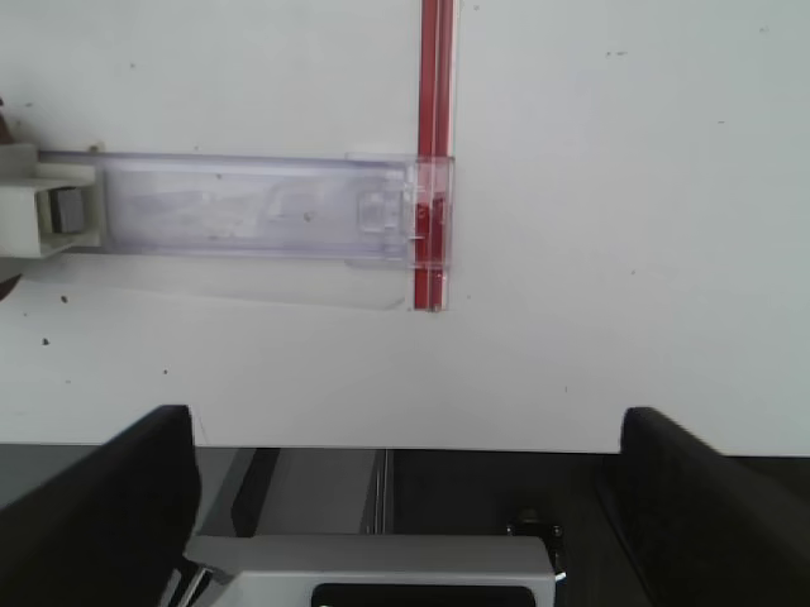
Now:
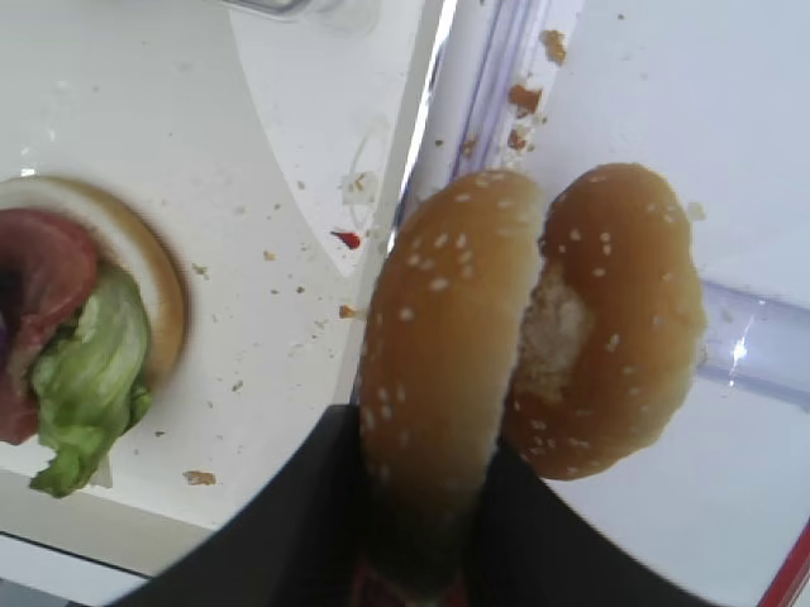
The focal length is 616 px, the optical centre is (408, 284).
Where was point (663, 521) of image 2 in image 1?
[265, 57]
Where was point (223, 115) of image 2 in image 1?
out of view
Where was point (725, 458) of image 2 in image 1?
out of view
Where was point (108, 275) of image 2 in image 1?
out of view
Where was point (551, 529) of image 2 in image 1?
on the gripper
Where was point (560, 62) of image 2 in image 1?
out of view
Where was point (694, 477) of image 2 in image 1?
out of view
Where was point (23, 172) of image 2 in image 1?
out of view
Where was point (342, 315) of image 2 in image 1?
out of view
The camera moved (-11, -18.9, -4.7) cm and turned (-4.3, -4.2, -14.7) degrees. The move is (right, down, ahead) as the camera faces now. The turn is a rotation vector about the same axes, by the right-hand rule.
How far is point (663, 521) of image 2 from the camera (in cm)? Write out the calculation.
Match in image 1: (265, 57)
Lens distortion: small
With the camera's turn undone = (265, 57) rotated by (4.3, 4.2, 14.7) degrees = (377, -18)
Shift in y = -18 − 521 = -539 px
Pixels from centre = -18 − 284 = -302 px
Depth = (focal length × move down − pixels from centre × move ahead) ÷ shift = (616 × (-18.9) − (-302) × (-4.7)) ÷ (-539) = (-11642.4 − 1419.4) ÷ (-539) = -13061.8 ÷ (-539) = 24.2 cm
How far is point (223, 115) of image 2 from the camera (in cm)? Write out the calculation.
Match in image 1: out of view, so can't triangulate
Estimated depth ≈ 21.2 cm
